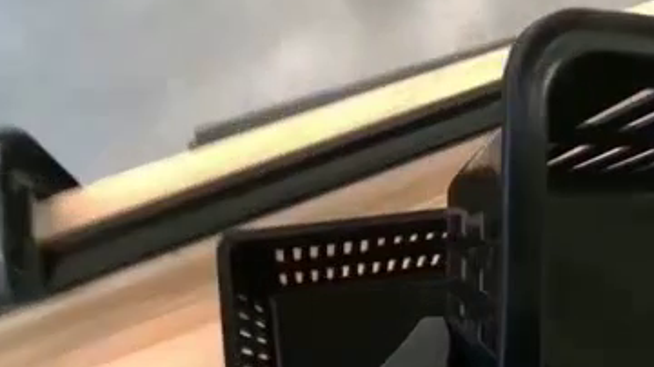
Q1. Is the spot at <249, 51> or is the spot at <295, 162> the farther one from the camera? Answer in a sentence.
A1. Of the spot at <249, 51> and the spot at <295, 162>, the one farther from the camera is the spot at <249, 51>.

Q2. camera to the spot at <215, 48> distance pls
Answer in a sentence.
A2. The spot at <215, 48> has a depth from the camera of 1.40 meters.

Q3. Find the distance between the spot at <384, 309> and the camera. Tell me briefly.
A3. The spot at <384, 309> sits 0.28 meters from the camera.

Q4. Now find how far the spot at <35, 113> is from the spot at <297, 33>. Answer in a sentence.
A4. The distance from the spot at <297, 33> to the spot at <35, 113> is 0.58 meters.

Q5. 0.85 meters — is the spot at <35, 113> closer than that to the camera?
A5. Nope

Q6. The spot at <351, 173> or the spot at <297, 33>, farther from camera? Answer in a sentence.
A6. Of the spot at <351, 173> and the spot at <297, 33>, the one sitting further away is the spot at <297, 33>.

